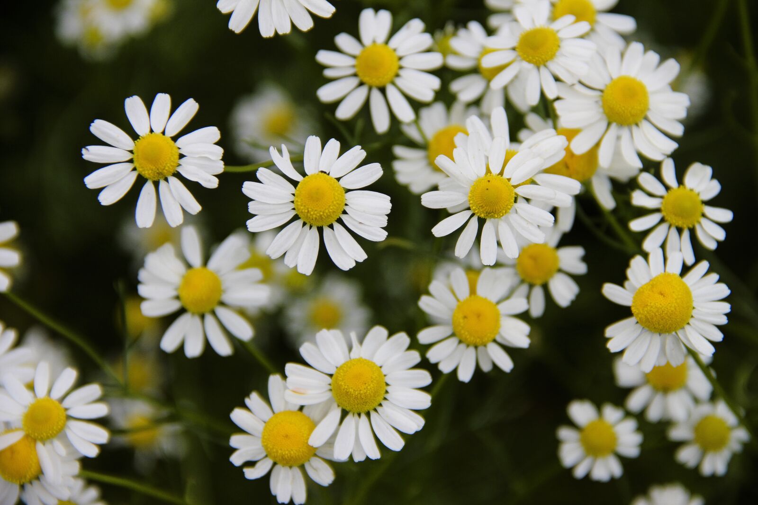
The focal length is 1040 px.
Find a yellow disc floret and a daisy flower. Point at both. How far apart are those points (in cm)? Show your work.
Yellow disc floret: at (663, 304), depth ≈ 14.5 cm
Daisy flower: at (499, 187), depth ≈ 14.3 cm
Offset across the image ≈ 2.8 cm
Depth offset = 14.5 - 14.3 = 0.2 cm
Total distance = sqrt(offset across the image^2 + depth offset^2) = sqrt(2.8^2 + 0.2^2) = 2.8 cm
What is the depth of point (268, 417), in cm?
15.0
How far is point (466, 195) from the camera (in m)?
0.145
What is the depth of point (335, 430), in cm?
14.9
